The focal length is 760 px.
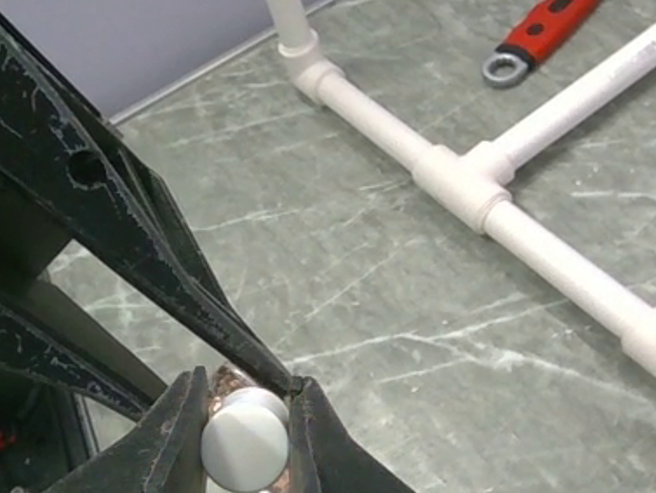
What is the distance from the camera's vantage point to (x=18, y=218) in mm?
189

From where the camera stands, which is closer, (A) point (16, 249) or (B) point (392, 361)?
(A) point (16, 249)

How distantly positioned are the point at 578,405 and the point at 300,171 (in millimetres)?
278

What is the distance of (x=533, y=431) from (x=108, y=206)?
13.07 inches

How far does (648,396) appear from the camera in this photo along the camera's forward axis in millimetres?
430

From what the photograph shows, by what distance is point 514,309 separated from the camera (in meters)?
0.483

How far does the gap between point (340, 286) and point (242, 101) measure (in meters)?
0.228

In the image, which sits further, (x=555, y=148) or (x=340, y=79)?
(x=340, y=79)

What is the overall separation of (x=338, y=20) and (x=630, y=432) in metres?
0.448

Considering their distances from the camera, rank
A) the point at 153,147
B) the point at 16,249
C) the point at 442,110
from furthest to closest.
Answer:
the point at 153,147 → the point at 442,110 → the point at 16,249

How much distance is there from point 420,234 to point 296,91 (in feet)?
0.652

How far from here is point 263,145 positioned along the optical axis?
63.2 centimetres

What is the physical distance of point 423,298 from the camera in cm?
50.4

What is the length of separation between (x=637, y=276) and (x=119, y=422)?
35.1 centimetres

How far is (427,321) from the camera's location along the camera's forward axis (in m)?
0.494

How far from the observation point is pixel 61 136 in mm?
162

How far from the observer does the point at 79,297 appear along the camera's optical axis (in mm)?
587

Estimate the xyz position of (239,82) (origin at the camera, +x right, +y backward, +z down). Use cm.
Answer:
(-8.2, -68.9, -14.7)

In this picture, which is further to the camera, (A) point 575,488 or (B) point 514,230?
(B) point 514,230

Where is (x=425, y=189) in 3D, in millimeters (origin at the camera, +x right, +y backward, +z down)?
(67, -542, -40)

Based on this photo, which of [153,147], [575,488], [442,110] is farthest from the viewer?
[153,147]

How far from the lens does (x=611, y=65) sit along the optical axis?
545 mm

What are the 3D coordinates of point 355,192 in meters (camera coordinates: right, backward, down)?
(0.020, -0.574, -0.040)
